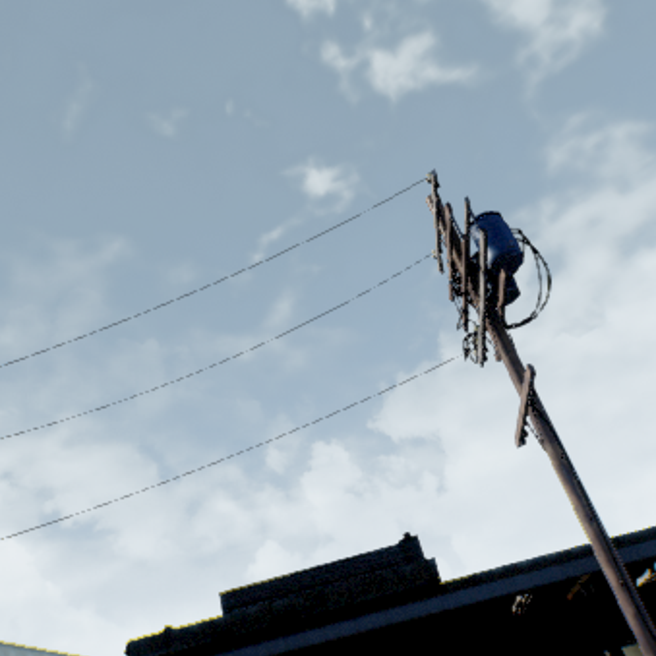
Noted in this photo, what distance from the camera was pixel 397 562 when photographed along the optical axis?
22.5 metres

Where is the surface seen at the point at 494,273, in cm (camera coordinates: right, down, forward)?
(232, -75, 896)

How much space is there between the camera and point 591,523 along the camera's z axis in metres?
7.27

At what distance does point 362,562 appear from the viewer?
22715 mm

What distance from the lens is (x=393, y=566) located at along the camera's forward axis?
2261 centimetres

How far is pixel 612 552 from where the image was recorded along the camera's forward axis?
23.2 ft

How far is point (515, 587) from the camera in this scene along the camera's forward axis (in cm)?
1719

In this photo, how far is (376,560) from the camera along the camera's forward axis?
2267cm

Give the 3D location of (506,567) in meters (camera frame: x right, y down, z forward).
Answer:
(6.11, 8.41, 22.37)

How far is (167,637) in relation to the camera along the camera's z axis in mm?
19206

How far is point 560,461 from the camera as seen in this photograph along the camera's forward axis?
7.68m

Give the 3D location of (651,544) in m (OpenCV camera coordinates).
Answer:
(8.44, 5.75, 17.21)
